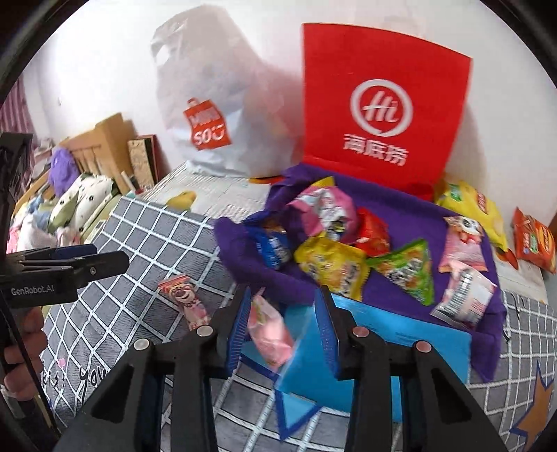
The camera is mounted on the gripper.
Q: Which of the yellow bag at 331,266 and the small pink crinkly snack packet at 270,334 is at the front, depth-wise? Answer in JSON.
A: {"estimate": "small pink crinkly snack packet"}
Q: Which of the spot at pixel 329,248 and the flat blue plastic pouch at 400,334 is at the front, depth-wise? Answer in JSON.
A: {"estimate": "flat blue plastic pouch at 400,334"}
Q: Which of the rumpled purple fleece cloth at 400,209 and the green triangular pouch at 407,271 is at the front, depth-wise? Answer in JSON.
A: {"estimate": "green triangular pouch"}
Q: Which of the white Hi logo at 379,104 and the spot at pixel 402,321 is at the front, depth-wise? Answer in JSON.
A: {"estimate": "spot at pixel 402,321"}
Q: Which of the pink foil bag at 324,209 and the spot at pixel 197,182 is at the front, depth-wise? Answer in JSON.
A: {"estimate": "pink foil bag at 324,209"}
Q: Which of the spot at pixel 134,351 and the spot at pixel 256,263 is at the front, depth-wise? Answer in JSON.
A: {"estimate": "spot at pixel 134,351"}
